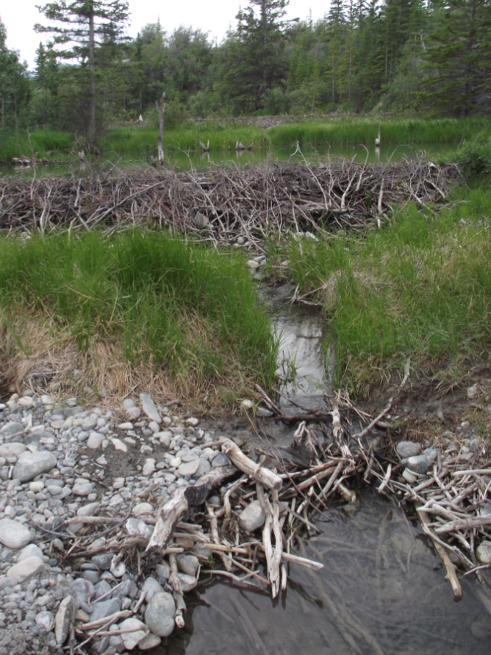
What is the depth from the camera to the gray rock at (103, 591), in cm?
191.9
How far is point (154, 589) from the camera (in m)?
1.970
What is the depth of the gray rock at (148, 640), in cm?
184.7
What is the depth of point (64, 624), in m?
1.728
